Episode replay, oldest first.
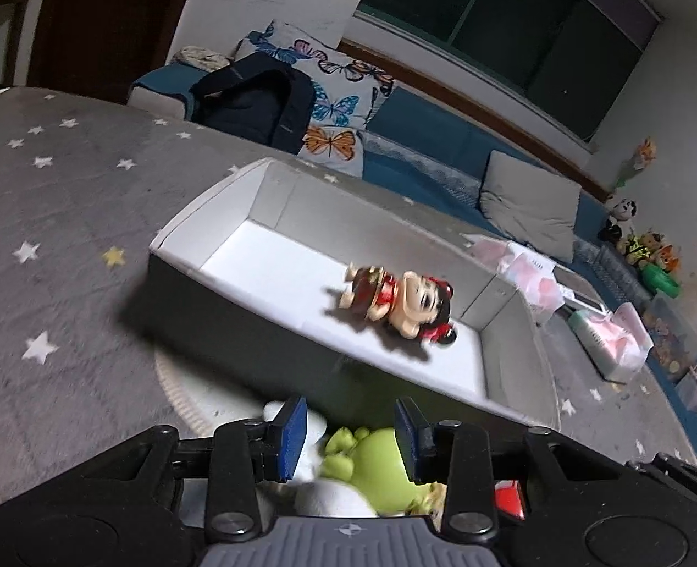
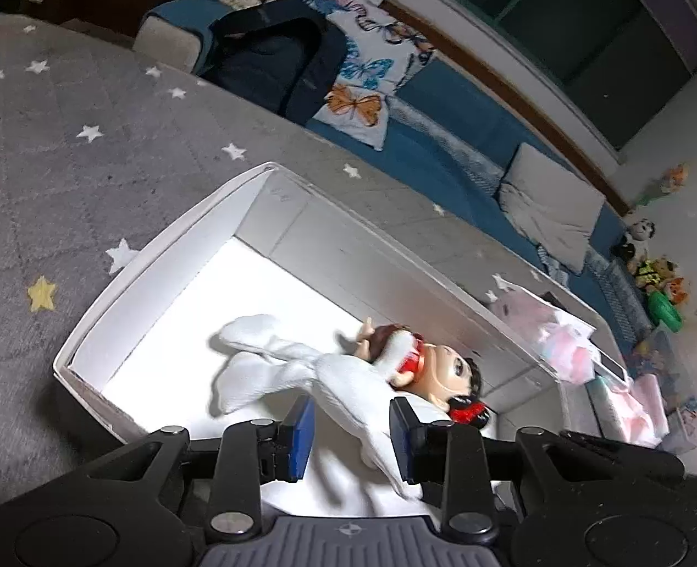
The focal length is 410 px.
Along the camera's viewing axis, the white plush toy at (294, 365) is 19.7 cm out.
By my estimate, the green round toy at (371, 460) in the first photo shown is 19.5 cm from the camera.
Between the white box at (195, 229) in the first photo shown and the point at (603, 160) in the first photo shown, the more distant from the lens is the point at (603, 160) in the first photo shown.
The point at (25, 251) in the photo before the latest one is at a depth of 24.1 cm.
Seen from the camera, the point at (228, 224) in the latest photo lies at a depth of 25.3 cm.
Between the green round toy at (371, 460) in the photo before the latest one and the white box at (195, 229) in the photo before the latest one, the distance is 18.7 cm.
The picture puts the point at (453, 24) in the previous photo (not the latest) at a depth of 220.5 cm.
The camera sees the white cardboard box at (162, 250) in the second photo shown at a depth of 16.5 cm.
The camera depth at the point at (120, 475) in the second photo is 7.0 cm.
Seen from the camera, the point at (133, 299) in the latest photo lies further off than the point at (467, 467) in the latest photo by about 7.8 cm.
